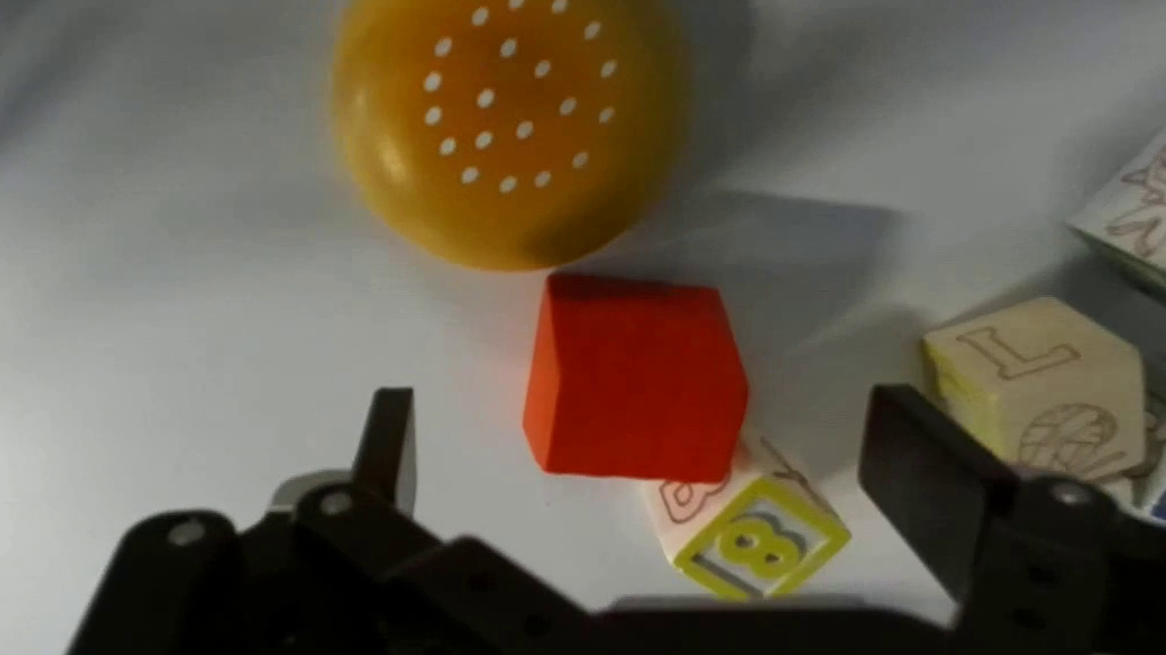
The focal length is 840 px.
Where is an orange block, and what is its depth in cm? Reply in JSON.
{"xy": [645, 380], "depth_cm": 17.2}
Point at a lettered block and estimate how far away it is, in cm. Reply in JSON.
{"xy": [755, 544], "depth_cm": 19.5}
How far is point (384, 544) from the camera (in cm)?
10.5
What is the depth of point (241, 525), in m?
0.219
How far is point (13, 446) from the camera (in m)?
0.205
